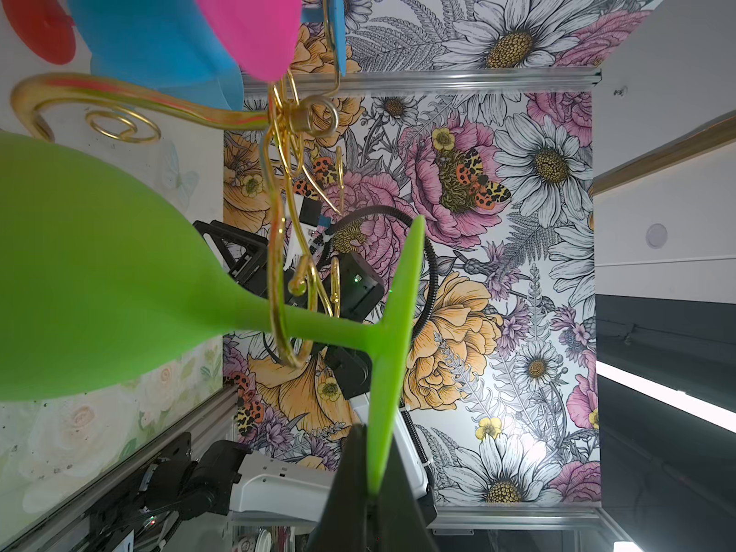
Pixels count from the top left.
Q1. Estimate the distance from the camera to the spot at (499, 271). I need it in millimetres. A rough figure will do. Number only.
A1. 803

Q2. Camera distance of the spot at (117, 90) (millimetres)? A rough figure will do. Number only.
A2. 141

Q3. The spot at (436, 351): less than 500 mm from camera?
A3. no

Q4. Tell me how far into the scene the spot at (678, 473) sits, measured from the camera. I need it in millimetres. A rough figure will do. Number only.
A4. 1945

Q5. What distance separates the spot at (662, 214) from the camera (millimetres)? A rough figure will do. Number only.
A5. 1758

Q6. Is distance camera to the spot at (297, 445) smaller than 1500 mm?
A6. yes

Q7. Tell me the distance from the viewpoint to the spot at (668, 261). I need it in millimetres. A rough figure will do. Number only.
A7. 1747

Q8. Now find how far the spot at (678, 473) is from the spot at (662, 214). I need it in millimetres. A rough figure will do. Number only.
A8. 1507

